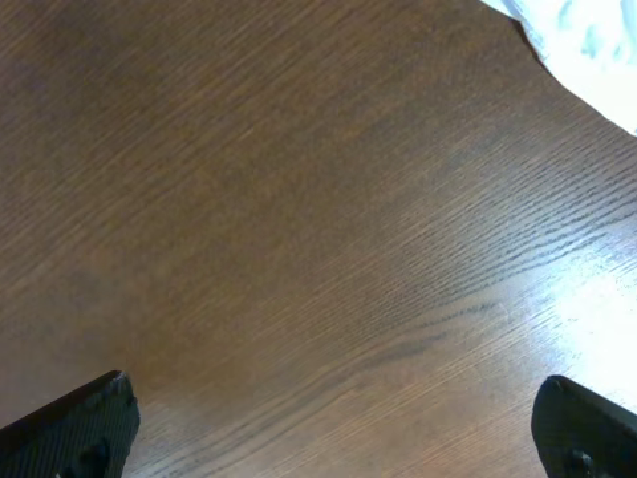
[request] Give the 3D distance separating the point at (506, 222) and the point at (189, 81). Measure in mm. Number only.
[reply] 196
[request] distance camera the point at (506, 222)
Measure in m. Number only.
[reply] 0.249
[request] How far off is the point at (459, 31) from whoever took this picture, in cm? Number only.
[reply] 22.3
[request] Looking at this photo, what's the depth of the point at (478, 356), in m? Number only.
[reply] 0.273
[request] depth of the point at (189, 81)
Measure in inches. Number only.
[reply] 9.2
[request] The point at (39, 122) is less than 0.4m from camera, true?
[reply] yes
